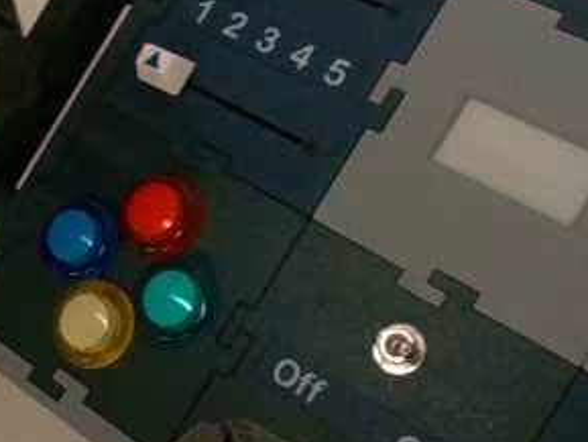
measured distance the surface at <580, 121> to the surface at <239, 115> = 12 cm.
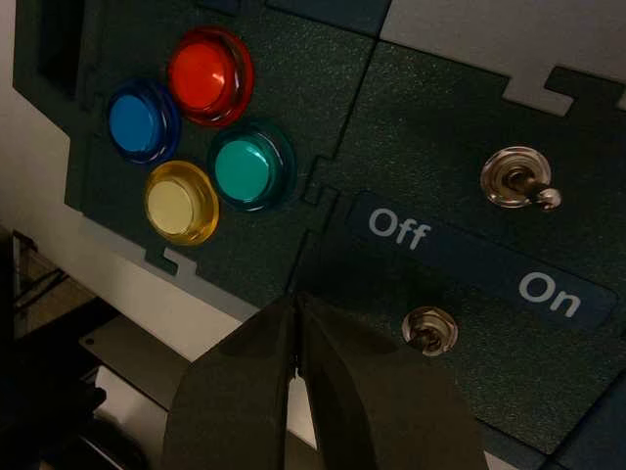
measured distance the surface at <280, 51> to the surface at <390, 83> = 4 cm.
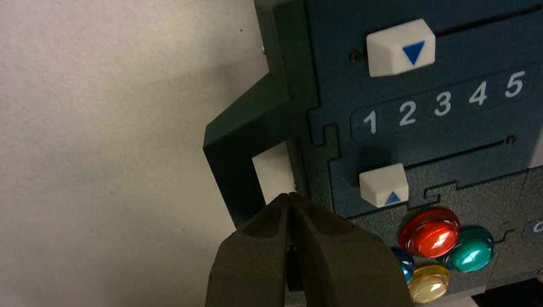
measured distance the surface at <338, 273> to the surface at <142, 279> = 26 cm.
